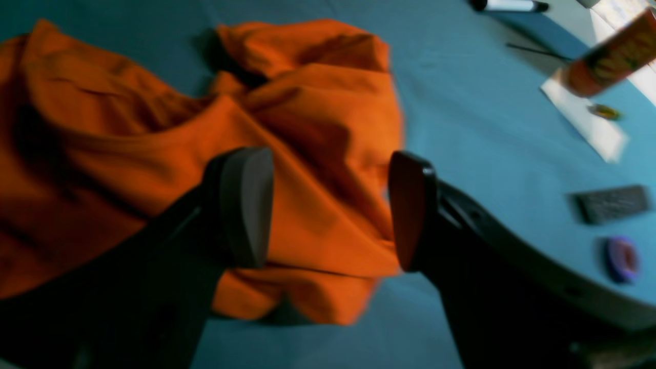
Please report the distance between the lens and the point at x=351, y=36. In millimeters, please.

241

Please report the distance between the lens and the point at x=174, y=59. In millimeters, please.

236

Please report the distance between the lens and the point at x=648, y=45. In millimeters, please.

326

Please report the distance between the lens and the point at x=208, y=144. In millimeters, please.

199

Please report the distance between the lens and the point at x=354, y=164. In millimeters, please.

199

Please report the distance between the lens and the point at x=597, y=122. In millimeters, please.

391

